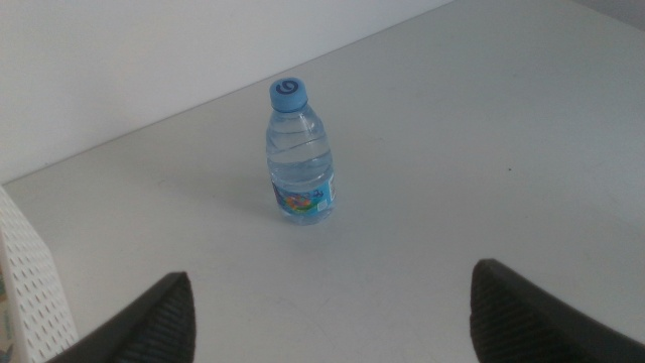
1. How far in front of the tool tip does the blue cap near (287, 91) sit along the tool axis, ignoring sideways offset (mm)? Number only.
287
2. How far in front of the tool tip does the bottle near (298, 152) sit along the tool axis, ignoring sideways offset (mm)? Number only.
298
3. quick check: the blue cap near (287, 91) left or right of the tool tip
left
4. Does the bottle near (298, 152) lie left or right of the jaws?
left
